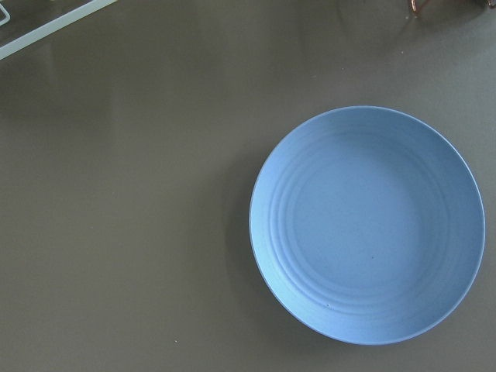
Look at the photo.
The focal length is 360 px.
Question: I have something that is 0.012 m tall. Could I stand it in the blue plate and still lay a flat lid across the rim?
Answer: yes

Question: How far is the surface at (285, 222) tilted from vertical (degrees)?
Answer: about 78 degrees

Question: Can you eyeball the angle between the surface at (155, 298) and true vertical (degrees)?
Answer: about 90 degrees

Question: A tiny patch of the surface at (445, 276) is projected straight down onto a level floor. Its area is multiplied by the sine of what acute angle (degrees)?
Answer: about 62 degrees

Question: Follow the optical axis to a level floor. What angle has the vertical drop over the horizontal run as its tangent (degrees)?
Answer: about 83 degrees

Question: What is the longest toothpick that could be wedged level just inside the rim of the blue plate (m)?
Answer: about 0.214 m

